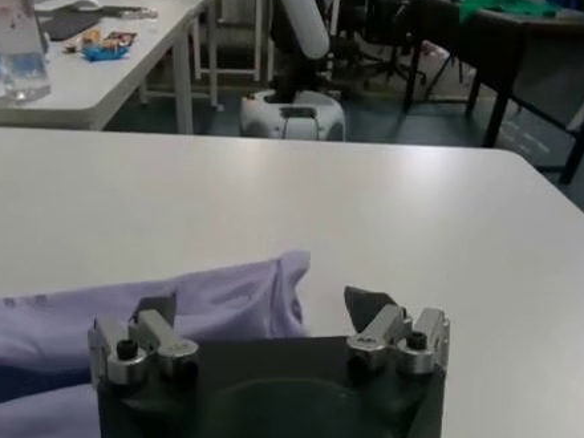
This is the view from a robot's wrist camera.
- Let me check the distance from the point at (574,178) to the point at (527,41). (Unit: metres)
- 0.97 m
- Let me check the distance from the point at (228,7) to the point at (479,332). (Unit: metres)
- 4.73 m
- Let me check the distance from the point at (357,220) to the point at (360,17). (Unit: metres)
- 3.56 m
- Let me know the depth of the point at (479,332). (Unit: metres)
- 0.32 m
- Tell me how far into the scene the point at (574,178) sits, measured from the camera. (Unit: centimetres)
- 249 cm
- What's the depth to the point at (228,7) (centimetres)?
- 444 cm
